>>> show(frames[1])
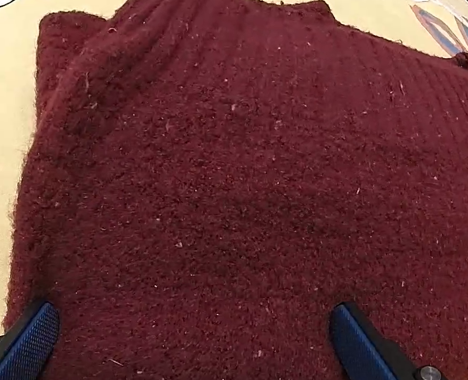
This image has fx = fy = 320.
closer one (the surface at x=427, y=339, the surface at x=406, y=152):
surface at x=427, y=339
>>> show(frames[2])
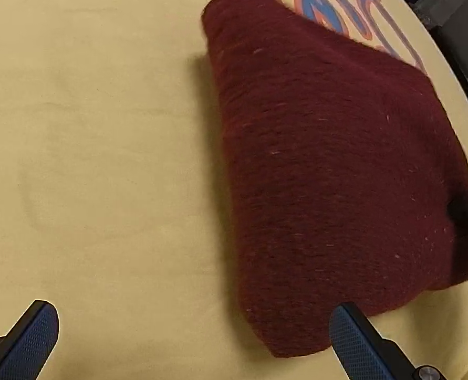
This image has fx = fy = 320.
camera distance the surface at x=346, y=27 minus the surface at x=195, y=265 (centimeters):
17.0
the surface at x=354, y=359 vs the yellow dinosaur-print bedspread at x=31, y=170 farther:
yellow dinosaur-print bedspread at x=31, y=170
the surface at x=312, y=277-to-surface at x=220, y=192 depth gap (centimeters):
5.5
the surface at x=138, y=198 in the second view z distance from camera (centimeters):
19.8
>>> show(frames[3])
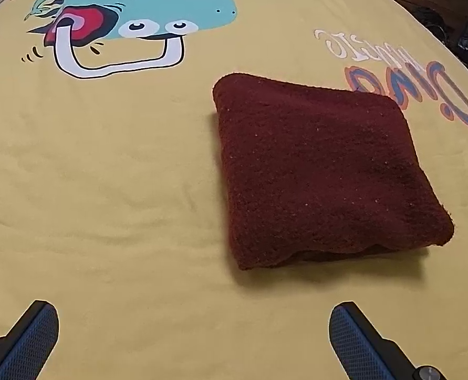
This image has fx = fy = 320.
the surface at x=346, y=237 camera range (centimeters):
28.8
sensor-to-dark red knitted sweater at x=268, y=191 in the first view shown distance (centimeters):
12.8
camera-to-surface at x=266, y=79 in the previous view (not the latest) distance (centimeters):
18.7
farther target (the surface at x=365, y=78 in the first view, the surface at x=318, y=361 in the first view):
surface at x=365, y=78 in the first view
